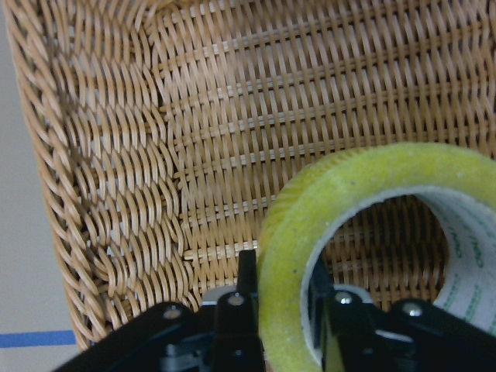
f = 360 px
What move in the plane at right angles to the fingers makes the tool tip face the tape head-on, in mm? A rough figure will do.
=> Right 59 mm and up 47 mm
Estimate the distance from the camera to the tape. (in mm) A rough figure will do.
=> 126 mm
